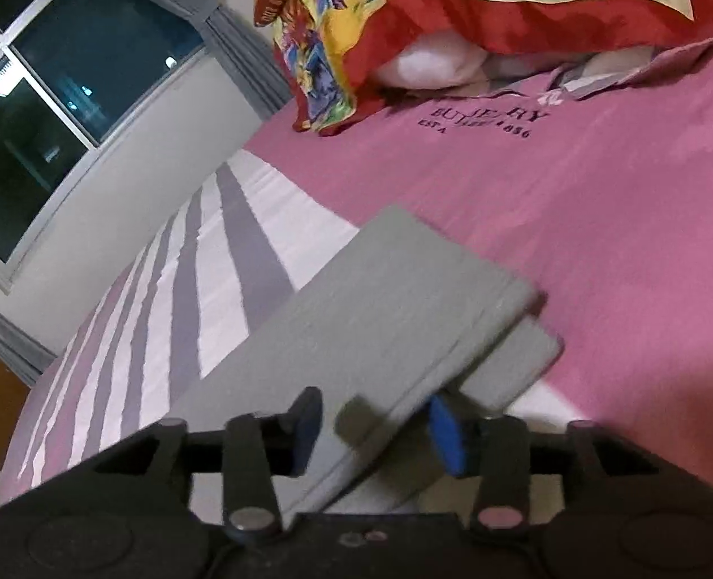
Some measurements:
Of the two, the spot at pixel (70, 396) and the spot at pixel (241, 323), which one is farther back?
The spot at pixel (70, 396)

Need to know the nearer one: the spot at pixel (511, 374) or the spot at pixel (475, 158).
The spot at pixel (511, 374)

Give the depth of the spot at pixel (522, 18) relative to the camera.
29.6cm

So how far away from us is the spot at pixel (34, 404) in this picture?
108.6cm

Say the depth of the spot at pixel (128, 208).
179.9cm

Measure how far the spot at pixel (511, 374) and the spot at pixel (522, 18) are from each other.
32.2cm

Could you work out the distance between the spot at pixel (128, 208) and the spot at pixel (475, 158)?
193.8cm

